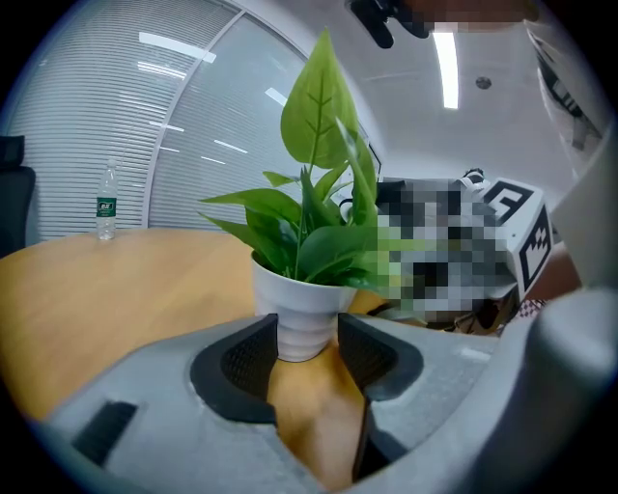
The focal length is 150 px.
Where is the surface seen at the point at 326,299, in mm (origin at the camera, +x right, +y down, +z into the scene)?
(14, 46, 116)

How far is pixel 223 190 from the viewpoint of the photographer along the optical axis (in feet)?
2.530

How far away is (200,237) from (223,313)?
17.47 inches

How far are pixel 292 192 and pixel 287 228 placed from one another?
113.5 cm

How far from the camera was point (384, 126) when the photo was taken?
2.347 m

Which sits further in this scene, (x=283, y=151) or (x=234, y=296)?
(x=283, y=151)

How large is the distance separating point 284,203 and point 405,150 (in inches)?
143.19

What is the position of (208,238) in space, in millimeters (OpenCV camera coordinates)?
(-397, -21, 499)

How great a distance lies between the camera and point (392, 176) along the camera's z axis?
8.720 ft

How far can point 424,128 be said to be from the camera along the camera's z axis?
2.067 metres

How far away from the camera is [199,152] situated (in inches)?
23.66

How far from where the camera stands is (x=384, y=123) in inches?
90.68

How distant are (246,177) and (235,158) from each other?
0.450ft

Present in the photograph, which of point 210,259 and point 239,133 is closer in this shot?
point 210,259

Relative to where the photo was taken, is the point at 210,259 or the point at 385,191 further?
the point at 385,191

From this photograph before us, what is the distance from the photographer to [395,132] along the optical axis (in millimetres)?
2484

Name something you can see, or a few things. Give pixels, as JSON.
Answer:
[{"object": "flower pot", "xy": [304, 311]}, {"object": "small water bottle", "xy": [107, 204]}]

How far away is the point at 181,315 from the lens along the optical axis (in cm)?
14.4
